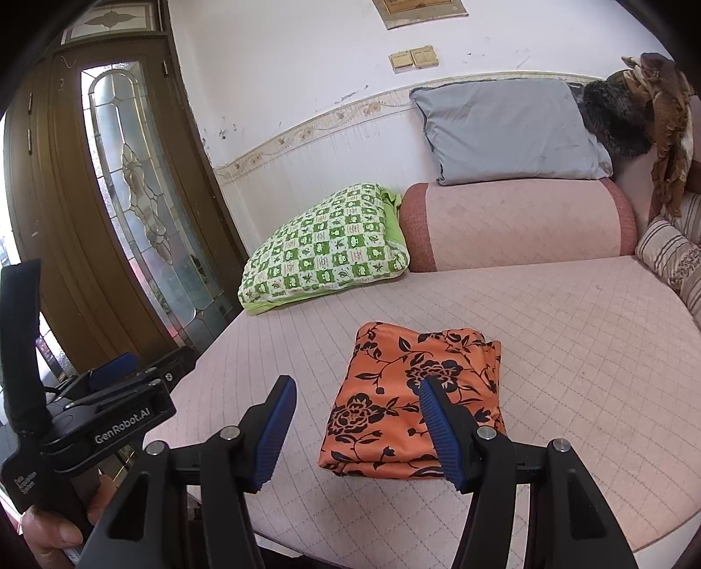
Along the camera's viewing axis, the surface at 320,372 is 50 centimetres out.
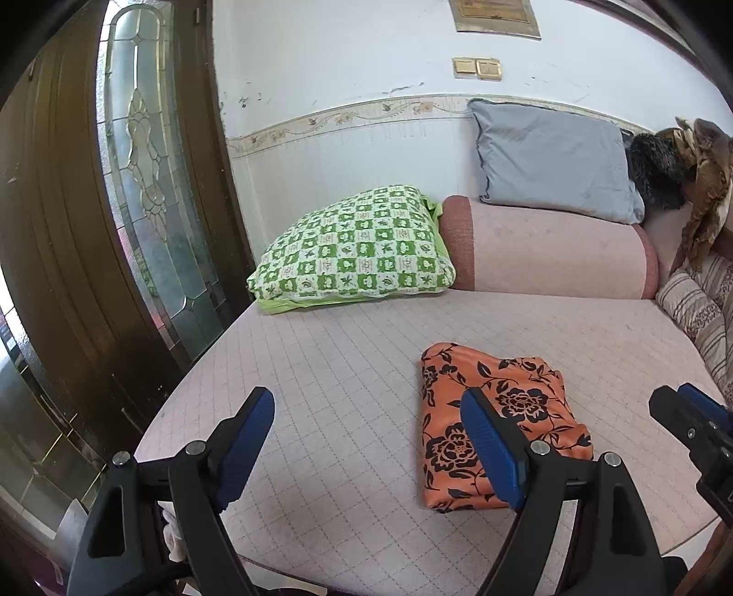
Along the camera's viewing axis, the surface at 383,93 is 77 centimetres out.
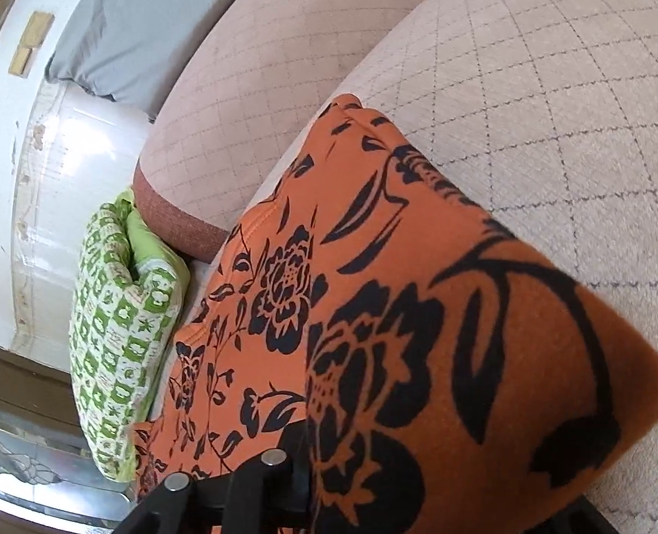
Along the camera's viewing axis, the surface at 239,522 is 5 centimetres out.
